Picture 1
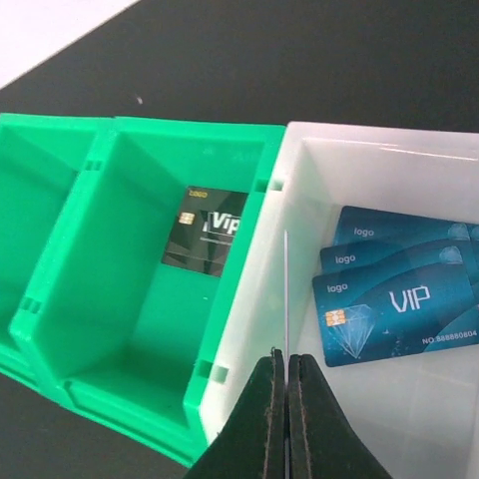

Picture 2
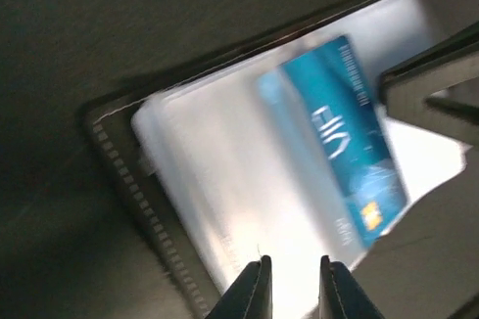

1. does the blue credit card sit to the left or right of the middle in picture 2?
Right
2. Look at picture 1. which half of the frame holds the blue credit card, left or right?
Right
